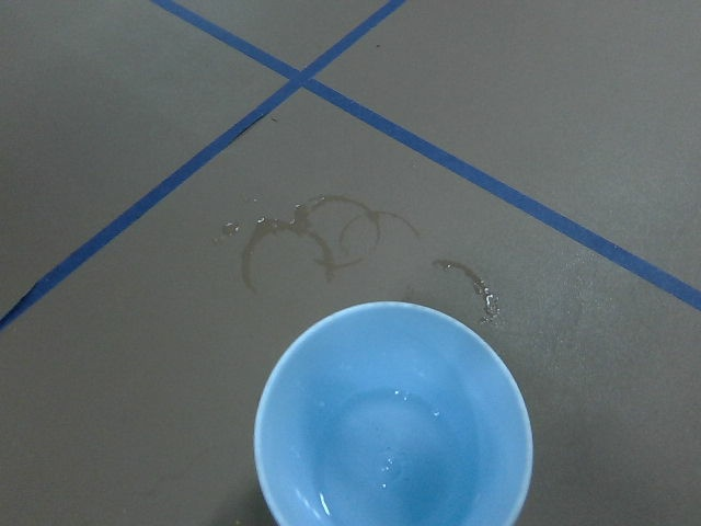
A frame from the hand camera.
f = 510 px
Please identify which of the spot at pixel x=325, y=75 and the spot at pixel x=598, y=224 is nearest the camera.
the spot at pixel x=598, y=224
Which object has the greater depth, the spot at pixel x=535, y=425 or the spot at pixel x=232, y=174?
the spot at pixel x=232, y=174
i need the depth for the spot at pixel x=661, y=53
33.5 centimetres
Estimate depth: the spot at pixel x=10, y=133.
32.3 centimetres
How much distance separates the camera from the spot at pixel x=423, y=46?
34.8 centimetres
